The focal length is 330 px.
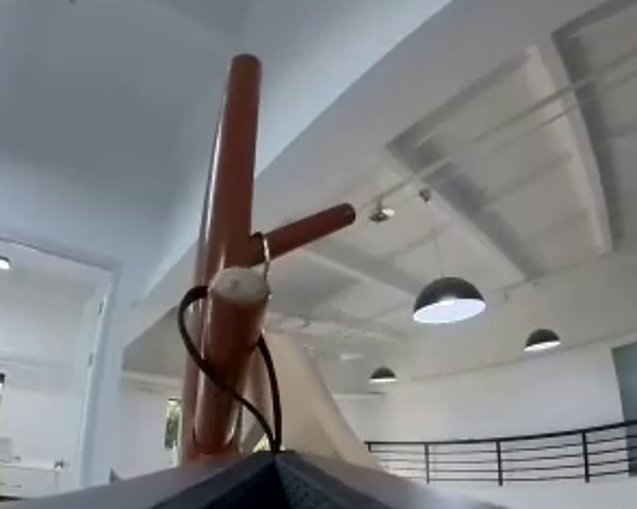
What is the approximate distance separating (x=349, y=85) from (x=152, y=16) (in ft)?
6.026

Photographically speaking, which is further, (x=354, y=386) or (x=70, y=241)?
(x=354, y=386)

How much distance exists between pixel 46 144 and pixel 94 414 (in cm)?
197.7

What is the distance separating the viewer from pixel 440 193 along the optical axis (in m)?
3.434

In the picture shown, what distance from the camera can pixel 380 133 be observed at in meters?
0.946

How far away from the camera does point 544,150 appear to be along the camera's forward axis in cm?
307.7

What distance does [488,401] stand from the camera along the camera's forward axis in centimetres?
556.1

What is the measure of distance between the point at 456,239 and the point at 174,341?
15.536 feet

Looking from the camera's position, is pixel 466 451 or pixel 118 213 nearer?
pixel 118 213

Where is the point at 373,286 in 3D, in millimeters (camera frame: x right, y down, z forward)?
(911, 524, 5345)

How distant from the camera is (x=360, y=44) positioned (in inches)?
33.01

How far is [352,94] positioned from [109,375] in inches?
76.95

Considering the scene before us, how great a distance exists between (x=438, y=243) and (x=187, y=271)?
144.49 inches

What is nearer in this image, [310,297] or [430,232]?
[430,232]

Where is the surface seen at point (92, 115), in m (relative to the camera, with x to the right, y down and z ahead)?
(-1.804, -1.190, 2.229)

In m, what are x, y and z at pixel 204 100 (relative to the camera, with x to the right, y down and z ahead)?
(-0.831, -1.184, 2.294)

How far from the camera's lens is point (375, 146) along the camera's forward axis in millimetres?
992

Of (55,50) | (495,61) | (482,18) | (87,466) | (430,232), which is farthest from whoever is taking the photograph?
(430,232)

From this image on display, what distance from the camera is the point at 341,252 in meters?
4.333

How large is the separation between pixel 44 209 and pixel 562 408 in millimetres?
7192

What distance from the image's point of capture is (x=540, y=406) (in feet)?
15.896

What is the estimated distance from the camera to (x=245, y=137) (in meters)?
0.228

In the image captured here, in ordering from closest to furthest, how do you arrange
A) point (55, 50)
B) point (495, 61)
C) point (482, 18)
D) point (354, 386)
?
point (482, 18)
point (495, 61)
point (55, 50)
point (354, 386)
